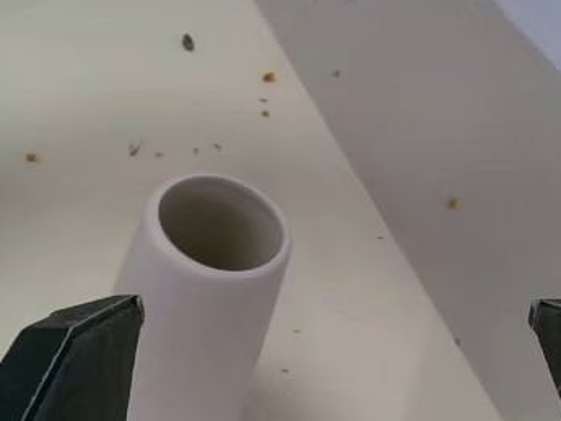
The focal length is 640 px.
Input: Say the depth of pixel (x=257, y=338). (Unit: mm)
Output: 252 millimetres
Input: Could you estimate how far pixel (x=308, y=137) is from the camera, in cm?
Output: 54.3 centimetres
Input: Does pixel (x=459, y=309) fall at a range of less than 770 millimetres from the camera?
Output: Yes
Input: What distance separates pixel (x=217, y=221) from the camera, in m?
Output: 0.259 metres
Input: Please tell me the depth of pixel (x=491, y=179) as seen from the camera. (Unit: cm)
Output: 59.1 centimetres
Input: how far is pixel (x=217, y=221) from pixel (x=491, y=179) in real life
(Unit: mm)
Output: 399 millimetres
